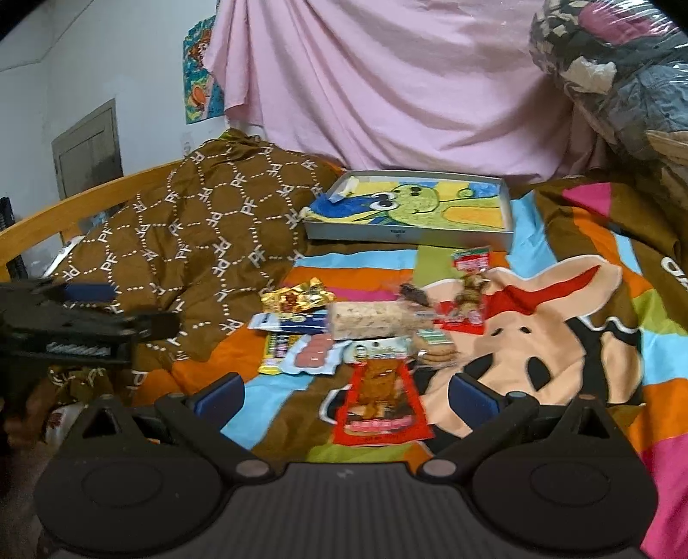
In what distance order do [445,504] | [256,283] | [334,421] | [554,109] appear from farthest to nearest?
[554,109]
[256,283]
[334,421]
[445,504]

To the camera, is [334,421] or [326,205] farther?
[326,205]

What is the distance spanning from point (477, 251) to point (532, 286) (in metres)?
0.10

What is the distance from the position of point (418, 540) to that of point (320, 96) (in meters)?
0.78

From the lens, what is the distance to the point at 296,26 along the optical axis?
22.02 inches

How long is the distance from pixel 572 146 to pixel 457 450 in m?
0.75

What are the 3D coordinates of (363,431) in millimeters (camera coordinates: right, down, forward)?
(14, 110, 248)

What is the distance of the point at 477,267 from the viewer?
1.411 feet

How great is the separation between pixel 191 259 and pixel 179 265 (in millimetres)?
24

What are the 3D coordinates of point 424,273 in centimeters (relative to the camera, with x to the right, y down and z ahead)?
(11.2, -3.6, 45.0)

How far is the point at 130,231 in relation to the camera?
17.11 inches

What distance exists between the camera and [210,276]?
45.8 cm

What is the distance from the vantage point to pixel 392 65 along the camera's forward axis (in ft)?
1.90

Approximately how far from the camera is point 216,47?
590 mm

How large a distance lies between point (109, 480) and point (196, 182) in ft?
2.07

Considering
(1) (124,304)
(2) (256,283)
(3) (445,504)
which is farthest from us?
(2) (256,283)

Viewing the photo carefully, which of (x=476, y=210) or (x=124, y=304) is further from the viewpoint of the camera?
(x=476, y=210)

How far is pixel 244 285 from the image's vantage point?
0.46 meters

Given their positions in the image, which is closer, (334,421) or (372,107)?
(334,421)

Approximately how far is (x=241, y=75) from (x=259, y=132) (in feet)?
0.59

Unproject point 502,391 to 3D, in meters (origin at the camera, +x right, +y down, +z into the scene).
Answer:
(0.139, 0.083, 0.252)

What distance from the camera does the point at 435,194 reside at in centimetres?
61.4

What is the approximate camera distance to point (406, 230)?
471 millimetres
